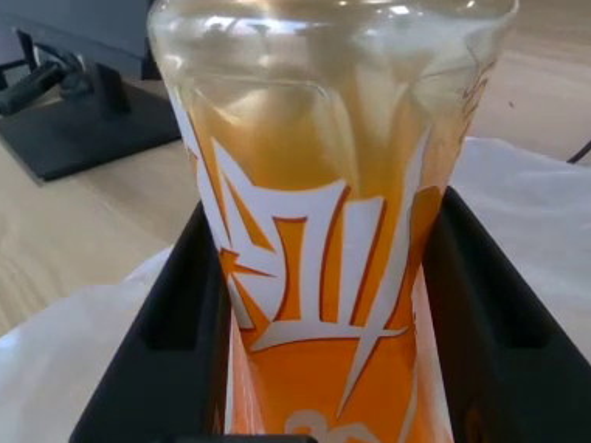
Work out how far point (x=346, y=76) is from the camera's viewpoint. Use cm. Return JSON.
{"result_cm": 7.4}
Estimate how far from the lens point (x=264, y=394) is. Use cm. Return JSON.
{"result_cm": 10.8}
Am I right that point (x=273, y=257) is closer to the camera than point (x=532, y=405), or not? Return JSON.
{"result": false}
